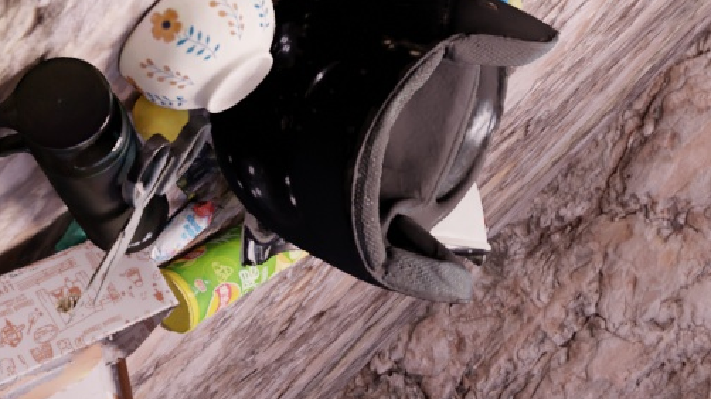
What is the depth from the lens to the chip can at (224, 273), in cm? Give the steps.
Edge pixels: (163, 327), (291, 247)
Real span across the view: about 16.1 cm
Apparent span = sqrt((291 - 163)^2 + (327 - 247)^2) = 151 px
Focal length: about 1300 px
Depth = focal length * real span / apparent span = 1300 * 16.1 / 151 = 138.6 cm
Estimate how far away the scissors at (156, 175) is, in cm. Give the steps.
Edge pixels: (143, 95), (72, 324)
Real span across the view: about 16.2 cm
Apparent span = sqrt((143 - 72)^2 + (324 - 95)^2) = 240 px
Depth = focal length * real span / apparent span = 1300 * 16.2 / 240 = 87.8 cm
